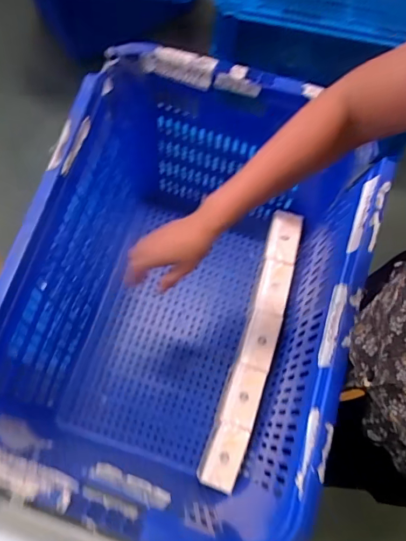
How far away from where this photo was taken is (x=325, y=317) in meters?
0.638

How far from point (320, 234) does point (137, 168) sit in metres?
0.447

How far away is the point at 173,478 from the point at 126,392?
20.3 centimetres

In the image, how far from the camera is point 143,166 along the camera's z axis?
3.277 ft

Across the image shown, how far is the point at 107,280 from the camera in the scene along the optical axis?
0.926m

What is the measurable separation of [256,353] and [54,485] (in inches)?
17.83

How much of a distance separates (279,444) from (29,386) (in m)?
0.440

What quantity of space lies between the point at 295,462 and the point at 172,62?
0.664 metres

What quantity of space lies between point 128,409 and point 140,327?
0.593ft

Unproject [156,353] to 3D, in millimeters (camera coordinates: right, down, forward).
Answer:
(-104, 189, 888)

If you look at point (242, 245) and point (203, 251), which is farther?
point (242, 245)

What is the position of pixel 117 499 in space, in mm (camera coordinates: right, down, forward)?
(-112, 297, 493)

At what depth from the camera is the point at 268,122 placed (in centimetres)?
78.0

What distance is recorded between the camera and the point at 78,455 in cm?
79.5

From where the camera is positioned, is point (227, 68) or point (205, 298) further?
point (205, 298)

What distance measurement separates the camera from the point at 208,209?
0.547 meters

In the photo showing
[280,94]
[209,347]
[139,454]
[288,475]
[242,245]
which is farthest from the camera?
[242,245]

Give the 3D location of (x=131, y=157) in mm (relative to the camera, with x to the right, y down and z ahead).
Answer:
(-164, -243, 940)

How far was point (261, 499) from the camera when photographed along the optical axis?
630 millimetres

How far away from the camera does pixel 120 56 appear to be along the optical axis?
734 millimetres

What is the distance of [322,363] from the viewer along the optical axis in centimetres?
57.8

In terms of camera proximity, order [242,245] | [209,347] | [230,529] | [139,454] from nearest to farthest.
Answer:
[230,529] → [139,454] → [209,347] → [242,245]
